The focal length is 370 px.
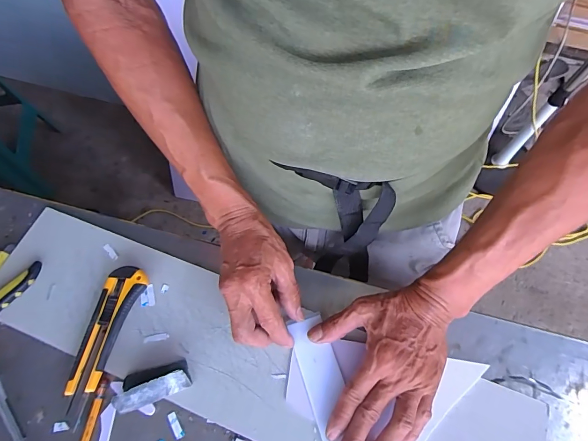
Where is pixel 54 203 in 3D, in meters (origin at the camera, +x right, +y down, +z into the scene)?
(-0.308, -0.021, 0.473)

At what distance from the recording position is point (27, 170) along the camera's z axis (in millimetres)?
1225

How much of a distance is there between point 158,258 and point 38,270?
0.449 feet

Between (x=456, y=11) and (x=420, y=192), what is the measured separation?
18.7 cm

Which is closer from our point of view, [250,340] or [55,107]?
[250,340]

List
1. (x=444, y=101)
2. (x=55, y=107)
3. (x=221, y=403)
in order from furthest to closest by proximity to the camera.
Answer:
(x=55, y=107), (x=221, y=403), (x=444, y=101)

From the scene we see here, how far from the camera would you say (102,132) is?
151.5 centimetres

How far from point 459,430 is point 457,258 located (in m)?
0.17

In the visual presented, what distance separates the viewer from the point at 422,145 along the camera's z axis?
0.911 ft

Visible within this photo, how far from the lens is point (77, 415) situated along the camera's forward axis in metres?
0.34

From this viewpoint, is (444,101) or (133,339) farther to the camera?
(133,339)

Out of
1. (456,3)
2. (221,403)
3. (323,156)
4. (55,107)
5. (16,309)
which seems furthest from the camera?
(55,107)

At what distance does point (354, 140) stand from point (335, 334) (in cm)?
19.9

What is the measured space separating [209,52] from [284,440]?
0.35 m

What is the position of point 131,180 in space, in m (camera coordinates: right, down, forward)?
(-0.614, -0.151, 1.392)

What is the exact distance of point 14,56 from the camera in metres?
1.33

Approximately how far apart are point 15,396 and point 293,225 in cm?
34.8

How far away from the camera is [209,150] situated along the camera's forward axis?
1.220 feet

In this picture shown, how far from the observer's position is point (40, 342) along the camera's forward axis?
39.6 centimetres

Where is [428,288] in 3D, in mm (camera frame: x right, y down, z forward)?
(131, 67, 359)

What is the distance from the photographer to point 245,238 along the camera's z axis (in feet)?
1.20

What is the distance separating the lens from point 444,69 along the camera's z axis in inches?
9.52

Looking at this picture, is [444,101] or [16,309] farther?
[16,309]
